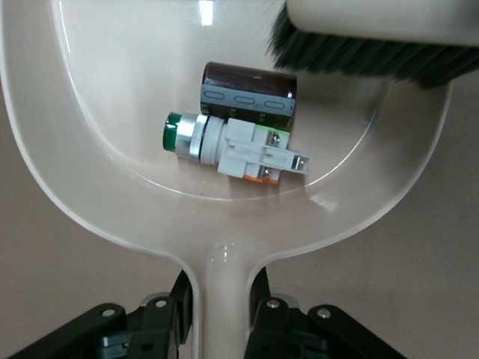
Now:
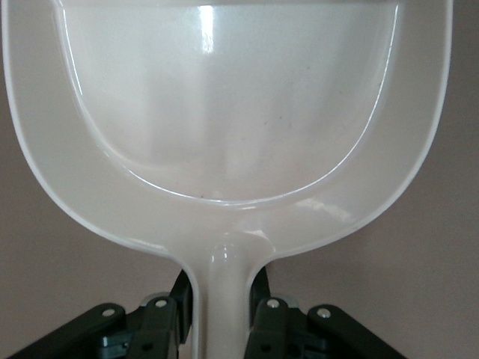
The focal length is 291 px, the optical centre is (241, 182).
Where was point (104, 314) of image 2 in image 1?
on the gripper
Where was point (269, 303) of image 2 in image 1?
on the gripper
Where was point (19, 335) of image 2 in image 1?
out of view
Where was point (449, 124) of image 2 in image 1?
out of view
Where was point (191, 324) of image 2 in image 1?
on the gripper
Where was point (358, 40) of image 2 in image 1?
hidden
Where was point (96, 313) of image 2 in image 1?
on the gripper
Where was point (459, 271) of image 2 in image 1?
out of view
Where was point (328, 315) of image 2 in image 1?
on the gripper
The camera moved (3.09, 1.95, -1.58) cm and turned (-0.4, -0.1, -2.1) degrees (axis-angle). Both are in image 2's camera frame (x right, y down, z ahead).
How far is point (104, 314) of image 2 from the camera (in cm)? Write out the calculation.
In image 1: it moves with the camera, so can't triangulate
Estimated depth ≈ 10.8 cm
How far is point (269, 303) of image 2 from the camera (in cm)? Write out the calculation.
In image 1: it moves with the camera, so can't triangulate
Estimated depth ≈ 11.8 cm
